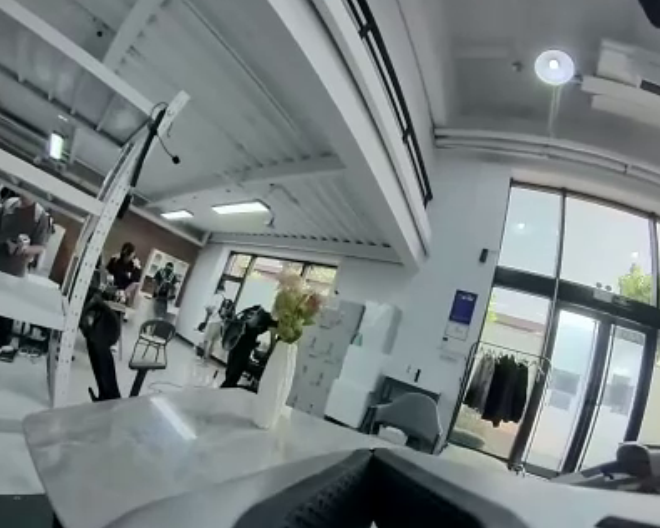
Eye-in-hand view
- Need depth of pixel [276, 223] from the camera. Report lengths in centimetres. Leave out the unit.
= 461.7
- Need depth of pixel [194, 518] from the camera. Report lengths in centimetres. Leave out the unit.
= 18.5
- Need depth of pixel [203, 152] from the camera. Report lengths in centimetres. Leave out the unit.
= 312.6
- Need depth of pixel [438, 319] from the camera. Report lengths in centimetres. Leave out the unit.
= 314.9
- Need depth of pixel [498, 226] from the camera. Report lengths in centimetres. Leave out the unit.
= 333.0
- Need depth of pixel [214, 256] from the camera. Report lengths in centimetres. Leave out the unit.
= 581.5
